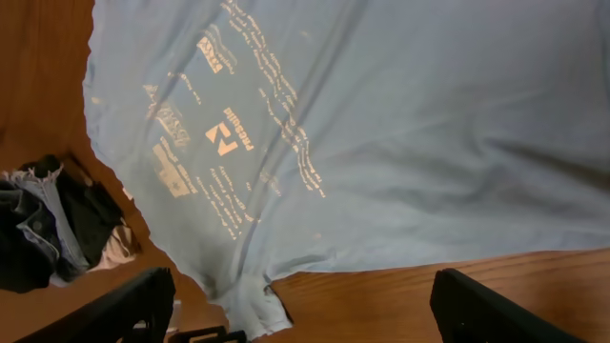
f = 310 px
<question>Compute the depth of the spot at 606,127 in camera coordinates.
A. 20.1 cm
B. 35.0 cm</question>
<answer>A. 20.1 cm</answer>
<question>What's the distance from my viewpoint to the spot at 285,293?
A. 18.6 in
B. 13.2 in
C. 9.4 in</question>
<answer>A. 18.6 in</answer>
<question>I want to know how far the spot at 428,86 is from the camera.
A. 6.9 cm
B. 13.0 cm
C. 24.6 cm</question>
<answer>C. 24.6 cm</answer>
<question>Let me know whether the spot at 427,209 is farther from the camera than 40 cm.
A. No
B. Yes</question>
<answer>A. No</answer>
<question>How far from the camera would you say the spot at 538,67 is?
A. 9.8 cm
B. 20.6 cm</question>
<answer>B. 20.6 cm</answer>
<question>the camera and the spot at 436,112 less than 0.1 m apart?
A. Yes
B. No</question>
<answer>B. No</answer>
